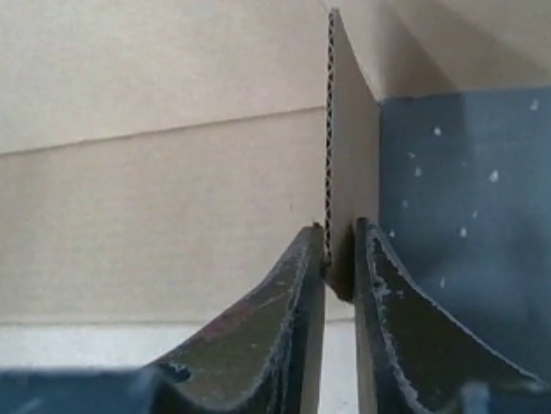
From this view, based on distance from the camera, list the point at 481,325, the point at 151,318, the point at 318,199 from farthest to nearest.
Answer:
the point at 151,318
the point at 318,199
the point at 481,325

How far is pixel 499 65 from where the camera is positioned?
16.4cm

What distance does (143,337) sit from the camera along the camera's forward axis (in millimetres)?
231

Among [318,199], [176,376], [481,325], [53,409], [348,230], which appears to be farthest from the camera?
[318,199]

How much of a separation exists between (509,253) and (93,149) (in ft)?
0.465

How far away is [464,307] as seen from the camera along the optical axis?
0.590 feet

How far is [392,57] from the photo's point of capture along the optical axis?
16.9 centimetres

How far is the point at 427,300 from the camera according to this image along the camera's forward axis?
0.101 m

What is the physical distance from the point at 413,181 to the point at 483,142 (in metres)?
0.022

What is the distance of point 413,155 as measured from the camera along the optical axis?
18.5 cm

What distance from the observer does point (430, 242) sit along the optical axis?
7.23 inches

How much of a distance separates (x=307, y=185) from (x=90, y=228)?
0.084 metres

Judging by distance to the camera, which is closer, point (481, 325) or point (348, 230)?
point (348, 230)

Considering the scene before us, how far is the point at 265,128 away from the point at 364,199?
0.160 feet

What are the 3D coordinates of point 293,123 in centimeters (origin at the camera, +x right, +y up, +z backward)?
(0.6, 2.5, -20.2)

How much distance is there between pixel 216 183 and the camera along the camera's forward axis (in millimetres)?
215

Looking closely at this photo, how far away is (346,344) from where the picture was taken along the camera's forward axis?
193 millimetres

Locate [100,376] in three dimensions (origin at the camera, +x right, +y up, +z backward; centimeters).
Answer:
(-0.8, -0.8, -3.6)

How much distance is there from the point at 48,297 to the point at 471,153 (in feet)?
0.512

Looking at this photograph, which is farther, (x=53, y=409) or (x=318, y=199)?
(x=318, y=199)

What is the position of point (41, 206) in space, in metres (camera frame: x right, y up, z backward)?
(-0.081, 0.001, -0.253)

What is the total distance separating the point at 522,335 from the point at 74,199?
6.05 inches

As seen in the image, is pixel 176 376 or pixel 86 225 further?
pixel 86 225
